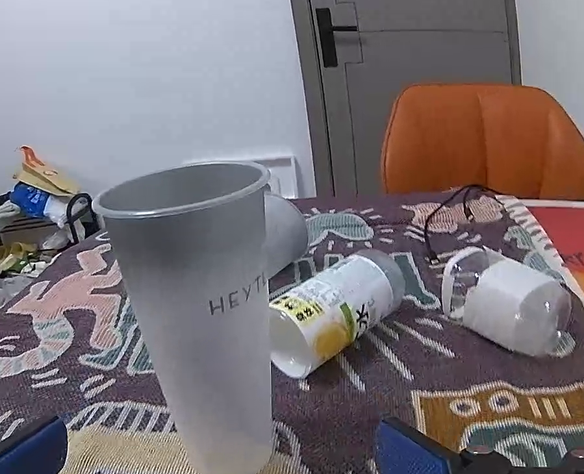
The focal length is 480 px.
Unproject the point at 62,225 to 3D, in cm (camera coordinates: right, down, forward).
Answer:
(-93.9, -6.6, 184.6)

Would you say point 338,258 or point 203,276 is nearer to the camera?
point 203,276

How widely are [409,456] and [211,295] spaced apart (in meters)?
0.127

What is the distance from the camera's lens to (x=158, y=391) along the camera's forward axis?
0.358 m

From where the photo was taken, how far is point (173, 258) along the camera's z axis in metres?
0.202

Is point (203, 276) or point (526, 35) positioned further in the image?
point (526, 35)

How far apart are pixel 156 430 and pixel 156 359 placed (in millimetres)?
110

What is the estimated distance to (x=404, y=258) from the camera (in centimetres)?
53.7

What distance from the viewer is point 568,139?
0.872m

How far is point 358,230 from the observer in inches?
24.39

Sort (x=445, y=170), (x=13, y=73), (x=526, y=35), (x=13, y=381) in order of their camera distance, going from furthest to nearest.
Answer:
1. (x=13, y=73)
2. (x=526, y=35)
3. (x=445, y=170)
4. (x=13, y=381)

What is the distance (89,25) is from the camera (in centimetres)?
176.6

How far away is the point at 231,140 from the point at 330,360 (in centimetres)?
165.7

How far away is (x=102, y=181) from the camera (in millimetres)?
2031

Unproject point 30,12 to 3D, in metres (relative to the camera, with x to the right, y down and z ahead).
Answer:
(-1.078, -1.033, 1.733)

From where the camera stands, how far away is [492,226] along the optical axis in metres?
0.591

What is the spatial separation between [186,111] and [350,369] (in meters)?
1.723

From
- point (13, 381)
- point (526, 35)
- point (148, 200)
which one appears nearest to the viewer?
point (148, 200)

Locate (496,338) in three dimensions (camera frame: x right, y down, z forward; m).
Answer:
(0.169, 0.077, 0.365)

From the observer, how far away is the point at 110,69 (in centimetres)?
184.1

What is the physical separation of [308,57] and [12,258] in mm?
1459

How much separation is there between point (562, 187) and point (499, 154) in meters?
0.151
